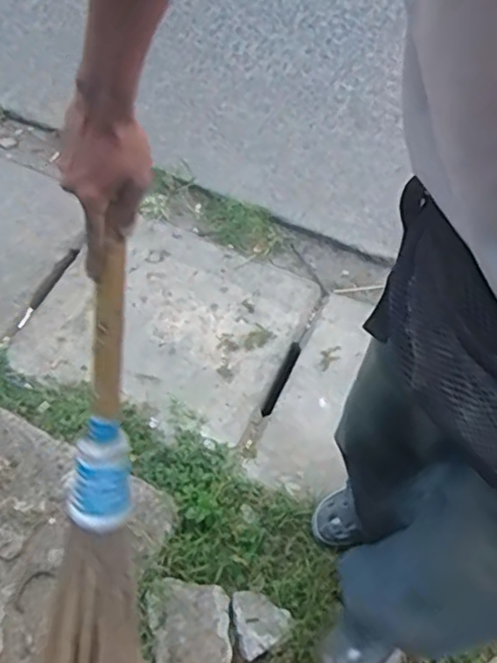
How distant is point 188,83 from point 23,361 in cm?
92.3

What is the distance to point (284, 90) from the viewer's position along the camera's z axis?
1.81m

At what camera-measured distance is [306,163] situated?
1.68 metres

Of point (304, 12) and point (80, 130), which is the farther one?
point (304, 12)

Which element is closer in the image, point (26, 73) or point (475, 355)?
point (475, 355)

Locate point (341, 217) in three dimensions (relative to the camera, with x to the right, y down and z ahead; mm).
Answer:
(233, -285, 1609)

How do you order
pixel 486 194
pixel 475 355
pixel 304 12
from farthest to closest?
pixel 304 12 → pixel 475 355 → pixel 486 194

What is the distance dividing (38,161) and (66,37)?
0.48m

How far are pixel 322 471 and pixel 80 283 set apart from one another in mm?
713

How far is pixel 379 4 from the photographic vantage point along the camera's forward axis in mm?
1983

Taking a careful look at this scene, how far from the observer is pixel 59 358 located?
1443 mm

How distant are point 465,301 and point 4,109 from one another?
177.6 centimetres

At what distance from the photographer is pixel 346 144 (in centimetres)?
172.2

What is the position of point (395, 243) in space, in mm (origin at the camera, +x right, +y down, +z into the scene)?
(356, -215, 1564)

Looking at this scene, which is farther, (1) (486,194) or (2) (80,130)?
(2) (80,130)

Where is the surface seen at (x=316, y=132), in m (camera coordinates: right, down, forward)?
(0.184, -0.538, 1.738)

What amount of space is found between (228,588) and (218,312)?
1.963 feet

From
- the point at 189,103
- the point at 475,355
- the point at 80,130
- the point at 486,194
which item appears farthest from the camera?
the point at 189,103

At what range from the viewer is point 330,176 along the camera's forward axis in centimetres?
165.4

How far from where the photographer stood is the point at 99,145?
0.56 meters

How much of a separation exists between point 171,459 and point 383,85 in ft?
3.96

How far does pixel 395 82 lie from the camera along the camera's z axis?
1.82 meters

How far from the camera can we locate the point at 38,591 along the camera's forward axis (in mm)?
1141
